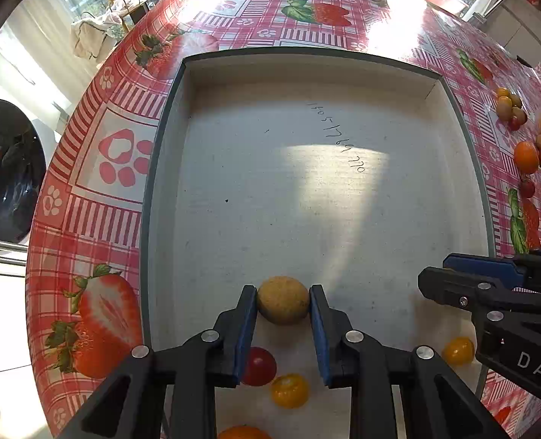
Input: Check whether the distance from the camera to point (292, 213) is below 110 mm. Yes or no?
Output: no
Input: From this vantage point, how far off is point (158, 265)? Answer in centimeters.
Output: 11.8 cm
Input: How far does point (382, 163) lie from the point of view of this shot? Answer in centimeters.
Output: 14.4 cm
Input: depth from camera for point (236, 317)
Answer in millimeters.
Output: 92 mm
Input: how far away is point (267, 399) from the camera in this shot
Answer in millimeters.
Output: 114 mm
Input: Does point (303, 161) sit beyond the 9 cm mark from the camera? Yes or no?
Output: yes
